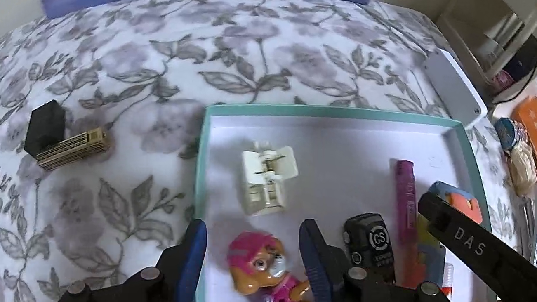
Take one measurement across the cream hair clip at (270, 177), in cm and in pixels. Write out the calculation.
Actual size ≈ 3.2 cm
Edge pixels: (244, 179), (295, 177)
Size in pixels = sqrt((295 - 244)^2 + (179 - 177)^2) = 51 px
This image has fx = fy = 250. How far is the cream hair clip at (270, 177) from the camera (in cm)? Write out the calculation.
Distance from the camera = focal length * actual size / size in pixels = 250 * 3.2 / 51 = 15.7 cm
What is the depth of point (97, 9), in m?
0.297
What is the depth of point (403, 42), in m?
0.308
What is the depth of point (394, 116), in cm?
21.3
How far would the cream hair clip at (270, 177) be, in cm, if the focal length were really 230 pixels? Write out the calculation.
Distance from the camera = focal length * actual size / size in pixels = 230 * 3.2 / 51 = 14.4 cm
